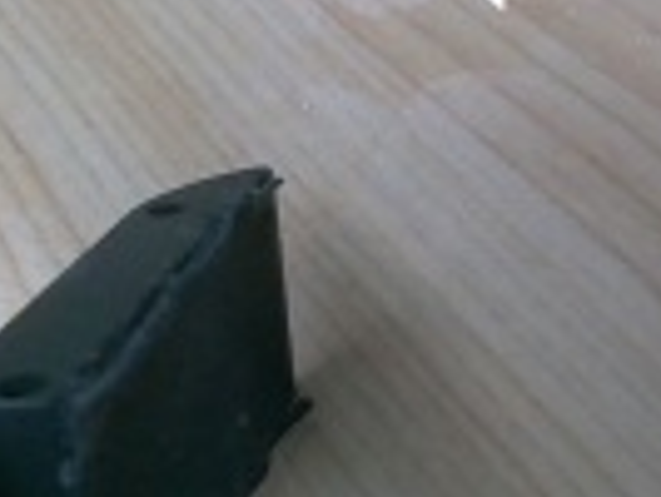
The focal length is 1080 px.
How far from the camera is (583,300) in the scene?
10.6 cm

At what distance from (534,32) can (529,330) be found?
36 millimetres

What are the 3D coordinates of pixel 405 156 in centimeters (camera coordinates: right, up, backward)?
(0.8, 1.0, -11.7)

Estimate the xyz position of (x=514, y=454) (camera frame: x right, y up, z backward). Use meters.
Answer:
(0.017, -0.019, -0.101)

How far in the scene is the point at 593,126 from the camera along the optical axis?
11.3 centimetres

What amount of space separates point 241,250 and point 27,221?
1.87 inches

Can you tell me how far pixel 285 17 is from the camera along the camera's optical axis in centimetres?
12.8

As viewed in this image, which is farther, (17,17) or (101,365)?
(17,17)

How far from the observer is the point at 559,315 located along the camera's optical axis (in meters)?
0.106

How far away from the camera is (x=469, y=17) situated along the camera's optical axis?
0.123 meters

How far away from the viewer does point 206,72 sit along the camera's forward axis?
0.127m

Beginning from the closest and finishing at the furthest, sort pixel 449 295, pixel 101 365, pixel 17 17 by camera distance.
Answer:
pixel 101 365
pixel 449 295
pixel 17 17

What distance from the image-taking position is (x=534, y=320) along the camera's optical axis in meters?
0.106

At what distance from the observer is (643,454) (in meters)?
0.098

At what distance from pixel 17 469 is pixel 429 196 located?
59 millimetres

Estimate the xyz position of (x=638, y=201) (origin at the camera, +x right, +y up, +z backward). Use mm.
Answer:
(32, 5, -109)

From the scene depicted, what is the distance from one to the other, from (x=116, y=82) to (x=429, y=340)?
1.88 inches

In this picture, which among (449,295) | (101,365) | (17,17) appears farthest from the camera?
(17,17)

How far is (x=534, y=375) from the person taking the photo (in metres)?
0.104

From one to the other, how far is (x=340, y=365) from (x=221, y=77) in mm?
37

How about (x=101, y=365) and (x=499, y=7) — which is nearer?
(x=101, y=365)

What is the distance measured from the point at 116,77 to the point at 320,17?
0.023 m

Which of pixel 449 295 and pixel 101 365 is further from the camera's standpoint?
pixel 449 295
